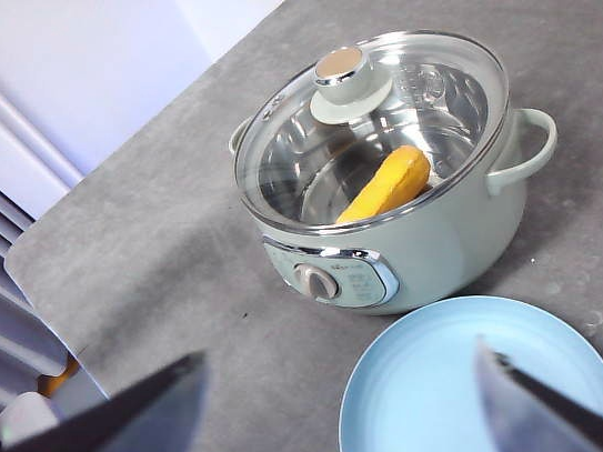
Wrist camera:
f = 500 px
Question: Along the line the hand is pointing, how far ahead of the fingertips does the corn lie (inches)? Tell me briefly.
Answer: Roughly 13.2 inches ahead of the tips.

Question: How big is the sideways gap from the hand to the plate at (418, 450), and which way (inches)? Tell me briefly.
Answer: 2.2 inches to the right.

Question: so is the corn left of the tool tip or what
Answer: no

Question: Report the plate's offset above or below the gripper's aim line in the gripper's own frame. [inches] Tell me briefly.
Answer: Around 7.6 inches down, I think.

